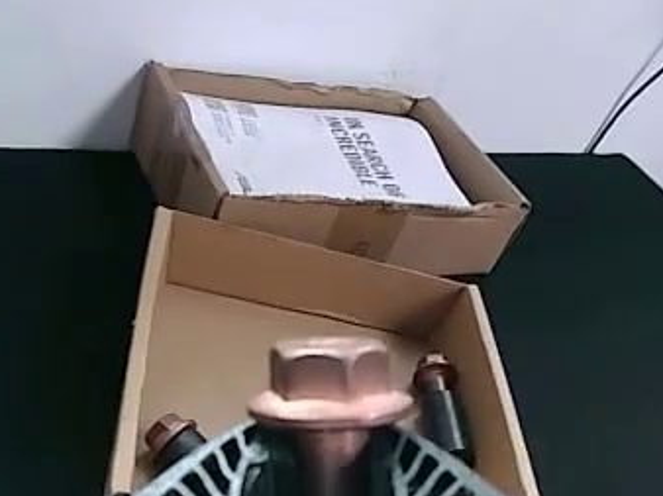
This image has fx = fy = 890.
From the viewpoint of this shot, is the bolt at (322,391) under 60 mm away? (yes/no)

no

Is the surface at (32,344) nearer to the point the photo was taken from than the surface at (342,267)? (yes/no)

yes

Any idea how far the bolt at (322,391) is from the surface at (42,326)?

roughly 259 mm

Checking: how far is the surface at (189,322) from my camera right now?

roughly 392 mm

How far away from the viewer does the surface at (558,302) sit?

roughly 509 mm

